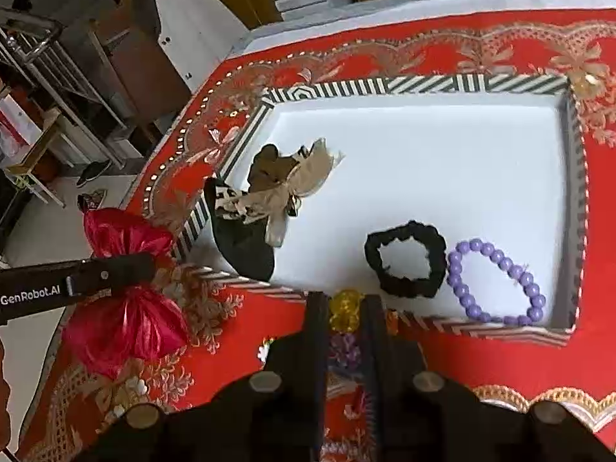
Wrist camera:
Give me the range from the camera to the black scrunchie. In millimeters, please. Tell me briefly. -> Along the camera's viewing axis, the black scrunchie is 263 millimeters out.
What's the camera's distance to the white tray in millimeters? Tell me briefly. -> In this image, the depth of the white tray is roughly 319 millimeters.
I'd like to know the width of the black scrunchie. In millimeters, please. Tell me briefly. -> The black scrunchie is approximately 57 millimeters in width.
